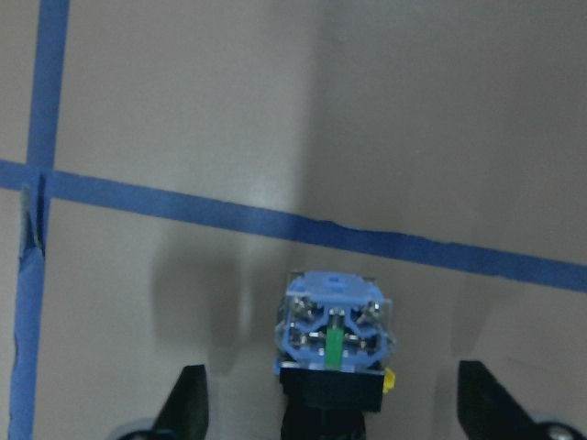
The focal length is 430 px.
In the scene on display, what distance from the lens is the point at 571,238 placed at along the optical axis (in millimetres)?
154

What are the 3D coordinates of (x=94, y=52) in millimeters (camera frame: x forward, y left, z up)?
(145, 69, 58)

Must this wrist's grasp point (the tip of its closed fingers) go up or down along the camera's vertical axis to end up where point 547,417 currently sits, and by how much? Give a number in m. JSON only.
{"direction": "down", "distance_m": 0.019}

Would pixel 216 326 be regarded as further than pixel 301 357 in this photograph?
Yes

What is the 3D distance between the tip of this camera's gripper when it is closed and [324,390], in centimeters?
3.0

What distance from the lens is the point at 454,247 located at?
0.507 ft

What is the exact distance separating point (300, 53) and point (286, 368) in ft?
0.340

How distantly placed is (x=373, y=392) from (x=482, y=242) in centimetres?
6.7

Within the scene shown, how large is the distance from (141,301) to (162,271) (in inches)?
0.57

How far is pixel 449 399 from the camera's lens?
0.542ft

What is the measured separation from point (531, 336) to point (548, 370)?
0.016 meters

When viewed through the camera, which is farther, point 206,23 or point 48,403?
point 48,403

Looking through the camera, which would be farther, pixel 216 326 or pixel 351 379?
pixel 216 326

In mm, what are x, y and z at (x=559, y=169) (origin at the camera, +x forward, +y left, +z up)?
(150, -93, 19)

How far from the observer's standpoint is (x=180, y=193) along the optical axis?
0.153 meters

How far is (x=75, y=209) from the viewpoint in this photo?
0.505 feet

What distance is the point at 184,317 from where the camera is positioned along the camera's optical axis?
0.161 meters

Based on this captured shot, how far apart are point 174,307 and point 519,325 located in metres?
0.130

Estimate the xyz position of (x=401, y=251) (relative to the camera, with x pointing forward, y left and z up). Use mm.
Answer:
(155, -38, -11)

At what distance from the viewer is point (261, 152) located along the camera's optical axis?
15.0cm

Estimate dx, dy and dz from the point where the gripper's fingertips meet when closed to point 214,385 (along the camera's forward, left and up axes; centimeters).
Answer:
(0.5, 4.4, -0.6)

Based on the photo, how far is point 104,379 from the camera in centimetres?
16.6

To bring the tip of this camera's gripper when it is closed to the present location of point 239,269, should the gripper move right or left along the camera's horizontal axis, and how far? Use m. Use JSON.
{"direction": "left", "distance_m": 0.033}

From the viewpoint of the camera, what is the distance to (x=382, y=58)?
0.474ft
